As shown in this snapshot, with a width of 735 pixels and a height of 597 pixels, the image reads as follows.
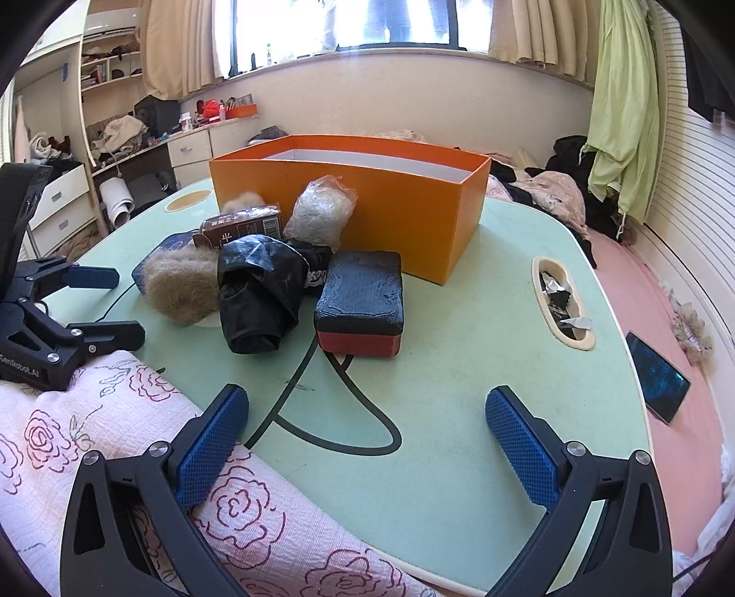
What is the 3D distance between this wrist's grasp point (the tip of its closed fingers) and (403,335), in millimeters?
35

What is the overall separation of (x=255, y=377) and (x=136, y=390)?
0.189ft

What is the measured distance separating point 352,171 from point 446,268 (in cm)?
8.1

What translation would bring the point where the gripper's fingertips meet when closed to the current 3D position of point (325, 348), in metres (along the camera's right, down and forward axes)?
(-0.018, -0.019, -0.002)

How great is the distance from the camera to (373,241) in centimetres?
17.5

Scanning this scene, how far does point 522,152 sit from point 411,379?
1153 mm

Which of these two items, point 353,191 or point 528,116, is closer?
point 353,191

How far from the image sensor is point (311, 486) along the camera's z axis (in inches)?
3.51

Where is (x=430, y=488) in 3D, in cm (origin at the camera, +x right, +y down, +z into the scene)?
(2.5, 6.6, 8.8)

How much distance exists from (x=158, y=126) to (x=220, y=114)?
0.568 m

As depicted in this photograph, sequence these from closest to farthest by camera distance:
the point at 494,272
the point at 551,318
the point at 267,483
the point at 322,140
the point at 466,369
the point at 267,483 < the point at 466,369 < the point at 551,318 < the point at 494,272 < the point at 322,140

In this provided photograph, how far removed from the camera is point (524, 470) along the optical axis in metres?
0.067

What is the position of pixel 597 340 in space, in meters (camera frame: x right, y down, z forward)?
(0.153, 0.019, 0.138)

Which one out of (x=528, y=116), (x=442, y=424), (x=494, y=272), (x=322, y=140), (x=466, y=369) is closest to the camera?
(x=442, y=424)

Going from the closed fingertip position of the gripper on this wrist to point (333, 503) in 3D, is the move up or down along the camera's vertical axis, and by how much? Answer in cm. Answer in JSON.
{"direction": "down", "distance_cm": 3.3}

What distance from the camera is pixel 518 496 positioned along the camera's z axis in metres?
0.080

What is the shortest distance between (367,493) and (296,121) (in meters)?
1.401

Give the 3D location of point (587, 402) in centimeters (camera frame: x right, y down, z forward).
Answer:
(11.6, 4.8, 10.7)

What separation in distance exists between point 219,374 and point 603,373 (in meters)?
0.211

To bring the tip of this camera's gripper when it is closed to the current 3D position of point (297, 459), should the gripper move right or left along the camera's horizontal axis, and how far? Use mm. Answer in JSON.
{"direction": "left", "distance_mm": 27}

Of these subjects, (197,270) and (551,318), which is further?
(551,318)

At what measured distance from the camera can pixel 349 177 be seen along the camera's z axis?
0.495 feet

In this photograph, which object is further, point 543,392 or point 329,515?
point 543,392

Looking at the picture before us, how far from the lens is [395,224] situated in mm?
160

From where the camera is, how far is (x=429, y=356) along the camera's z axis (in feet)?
0.445

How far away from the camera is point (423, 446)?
101 millimetres

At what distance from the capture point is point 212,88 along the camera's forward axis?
3.322 feet
